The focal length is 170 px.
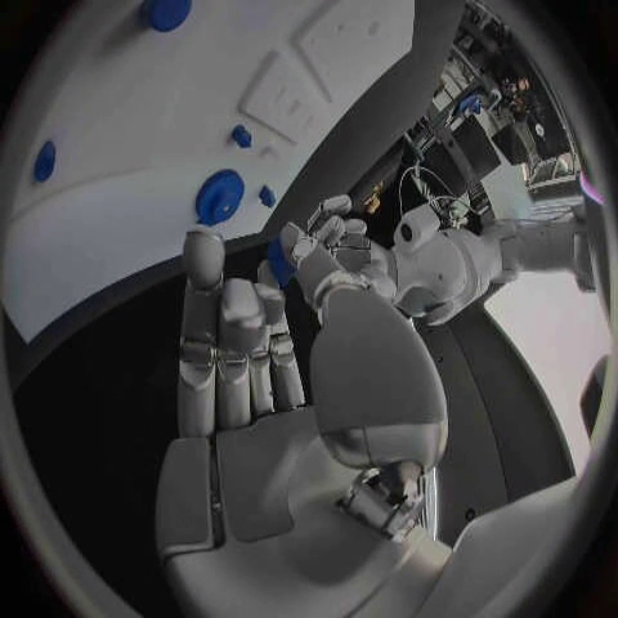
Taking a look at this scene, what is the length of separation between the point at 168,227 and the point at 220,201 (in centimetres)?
6.2

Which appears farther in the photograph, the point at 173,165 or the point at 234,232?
the point at 234,232

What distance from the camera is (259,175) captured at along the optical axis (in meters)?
0.202

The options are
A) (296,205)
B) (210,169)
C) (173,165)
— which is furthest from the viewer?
(296,205)

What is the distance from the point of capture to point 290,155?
210 millimetres

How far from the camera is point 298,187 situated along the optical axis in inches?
12.64

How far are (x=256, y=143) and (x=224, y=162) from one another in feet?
0.129

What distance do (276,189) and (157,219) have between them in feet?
0.617

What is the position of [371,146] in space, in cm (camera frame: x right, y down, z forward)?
(18.5, -35.8, 37.8)

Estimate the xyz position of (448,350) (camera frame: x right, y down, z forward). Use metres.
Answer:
(1.946, 0.456, 1.837)

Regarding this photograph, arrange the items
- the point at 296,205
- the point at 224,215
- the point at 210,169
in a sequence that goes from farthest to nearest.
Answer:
the point at 296,205 > the point at 224,215 > the point at 210,169

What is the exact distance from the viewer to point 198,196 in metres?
0.146

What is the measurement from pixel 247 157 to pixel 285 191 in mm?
132

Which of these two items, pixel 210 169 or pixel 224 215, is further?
pixel 224 215

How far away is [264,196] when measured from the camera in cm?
22.9

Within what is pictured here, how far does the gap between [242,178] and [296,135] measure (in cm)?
7.9

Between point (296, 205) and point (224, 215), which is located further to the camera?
point (296, 205)

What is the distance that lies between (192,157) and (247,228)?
0.603ft

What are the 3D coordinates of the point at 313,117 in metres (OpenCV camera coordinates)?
(0.012, -0.188, 0.165)

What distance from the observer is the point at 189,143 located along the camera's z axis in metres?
0.097

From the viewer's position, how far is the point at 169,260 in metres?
0.187

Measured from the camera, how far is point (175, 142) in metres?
0.087

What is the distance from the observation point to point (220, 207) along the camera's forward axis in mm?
165
